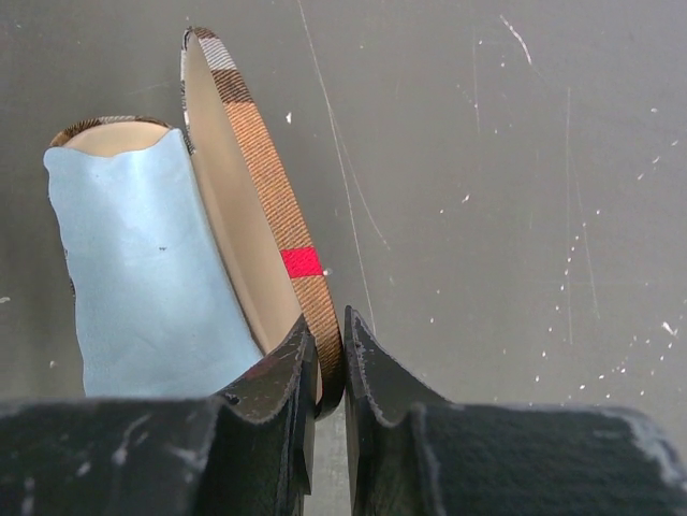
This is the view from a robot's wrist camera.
The forward distance from the fingertips along the gripper's axis to the light blue cloth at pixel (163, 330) is 1.0 cm.
Laterally, the light blue cloth lies away from the gripper tips by 7.1 cm left.
